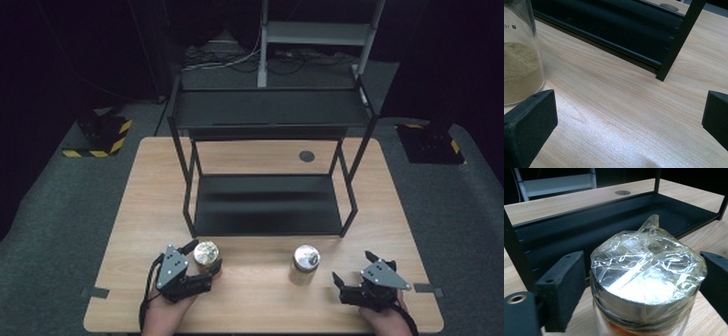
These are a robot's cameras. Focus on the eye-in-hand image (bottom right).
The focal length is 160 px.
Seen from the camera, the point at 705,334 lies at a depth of 17cm.
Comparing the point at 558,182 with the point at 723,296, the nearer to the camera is the point at 723,296.
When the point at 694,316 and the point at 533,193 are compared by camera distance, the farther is the point at 533,193.
